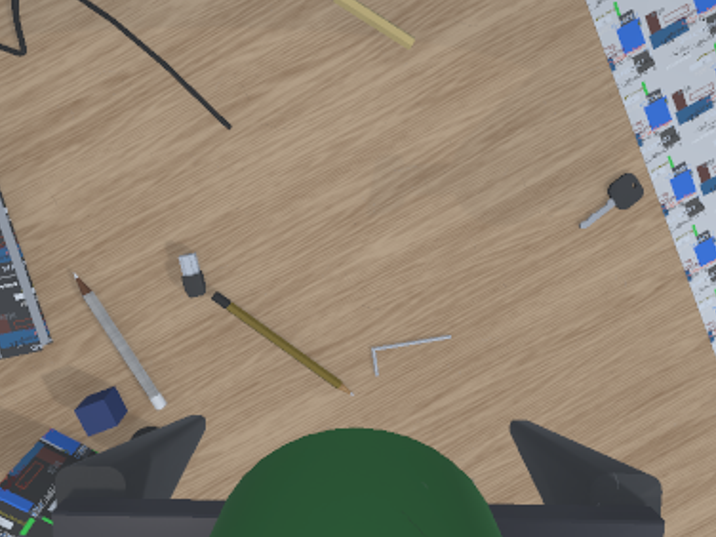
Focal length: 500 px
The block @ (101, 412) — depth? (in centimetres) Digits only.
38.0
How far into the scene is the plug @ (191, 275), counting from the camera? (in centimetres) Digits only.
37.8
camera to the pencil @ (278, 341) distance pls
(in centimetres) Digits only.
40.0
Judging by depth only, is the hex key @ (402, 345) nearer to the viewer than the box @ (25, 509)?
No.
Need depth of the point at (589, 216) from the camera. (in centimetres) Digits only.
41.5
Checking: how far is the point at (438, 351) from my camera right now? (in centimetres) Digits only.
42.5
camera to the point at (237, 463) distance pls
(in centimetres) Digits only.
42.7
Estimate how far from the lens the point at (524, 259) is. (in centimetres) Digits only.
41.7
